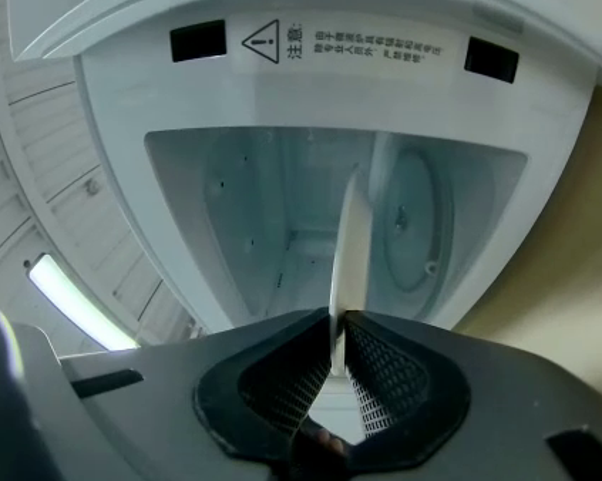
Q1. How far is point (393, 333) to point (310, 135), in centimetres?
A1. about 28.6 centimetres

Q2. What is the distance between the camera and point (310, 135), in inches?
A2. about 11.4 inches

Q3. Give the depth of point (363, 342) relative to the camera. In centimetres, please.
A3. about 9.1 centimetres

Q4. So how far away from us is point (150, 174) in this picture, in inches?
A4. about 3.5 inches

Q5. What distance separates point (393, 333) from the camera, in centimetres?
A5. about 7.9 centimetres

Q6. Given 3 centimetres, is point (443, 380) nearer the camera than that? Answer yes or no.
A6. no

